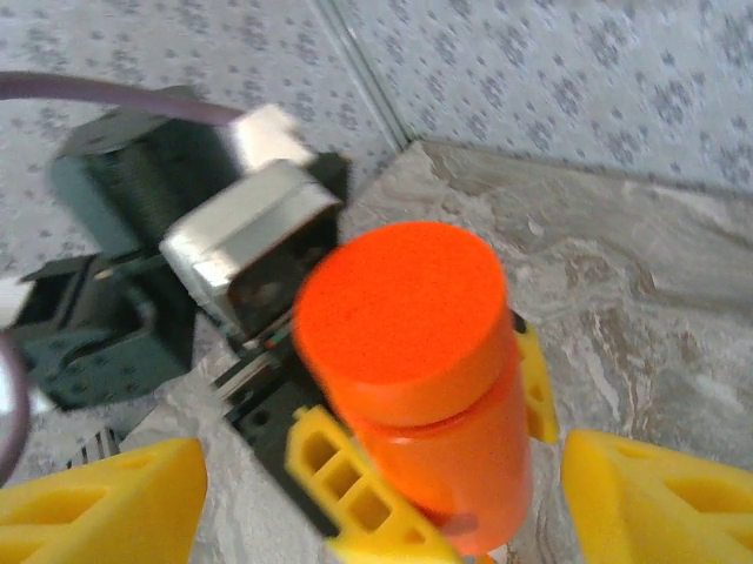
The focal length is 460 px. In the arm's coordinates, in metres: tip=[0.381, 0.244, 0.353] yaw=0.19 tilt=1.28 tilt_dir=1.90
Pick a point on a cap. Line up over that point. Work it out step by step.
Cap: at (399, 304)
Spot straight below the gripper: (494, 554)
Offset right in the picture ~ 0.012 m (measured parallel to the ground, though from here the point appears left of the landing spot)
Offset up in the picture ~ 0.024 m
Picture right, in the arm's axes = (cos(yaw), sin(yaw)) = (cos(0.19), sin(0.19)) = (0.982, 0.189)
Picture up, in the arm's axes = (-sin(yaw), cos(yaw)) = (-0.189, 0.982)
Move = offset right * picture right + offset up * picture up = 0.012 * (0.982, 0.189) + 0.024 * (-0.189, 0.982) = (0.007, 0.026) m
New position = tip + move = (0.381, 0.244) + (0.007, 0.026) = (0.388, 0.270) m
Length of the move = sqrt(0.007**2 + 0.026**2) = 0.027 m
Already lined up (within 0.02 m)? 0.027 >= 0.02, so no
